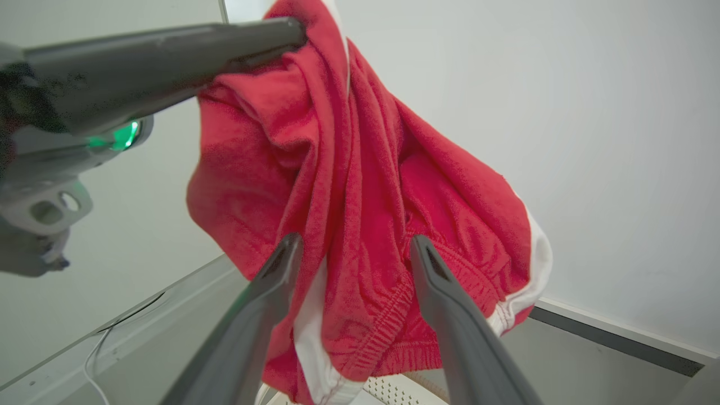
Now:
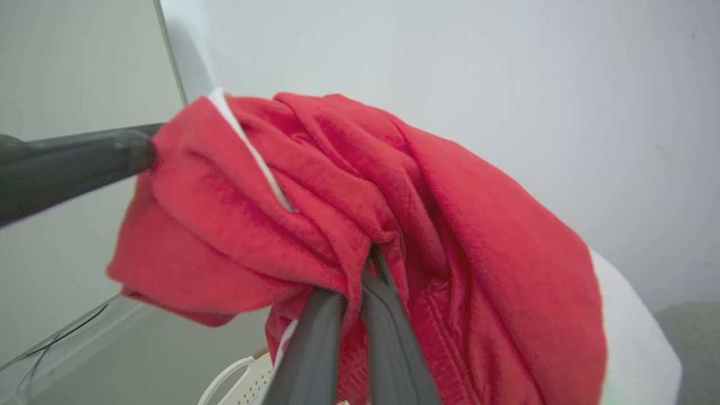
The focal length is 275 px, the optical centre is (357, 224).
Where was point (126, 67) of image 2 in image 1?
hidden
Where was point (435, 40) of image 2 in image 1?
[505, 29]
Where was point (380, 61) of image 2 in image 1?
[442, 53]
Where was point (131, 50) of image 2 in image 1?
hidden
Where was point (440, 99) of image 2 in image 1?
[507, 92]
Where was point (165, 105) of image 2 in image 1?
hidden
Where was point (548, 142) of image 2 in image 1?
[632, 138]
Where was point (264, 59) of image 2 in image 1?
hidden
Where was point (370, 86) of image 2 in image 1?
[430, 81]
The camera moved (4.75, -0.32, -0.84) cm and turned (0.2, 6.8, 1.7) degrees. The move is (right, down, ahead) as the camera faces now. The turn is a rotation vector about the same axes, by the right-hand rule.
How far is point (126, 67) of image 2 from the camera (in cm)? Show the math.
Same point in image 1: hidden, so can't triangulate
Depth ≈ 61.3 cm
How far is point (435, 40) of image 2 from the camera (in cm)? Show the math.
Same point in image 1: (505, 29)
Lens distortion: too large to triangulate
Depth ≈ 49.9 cm
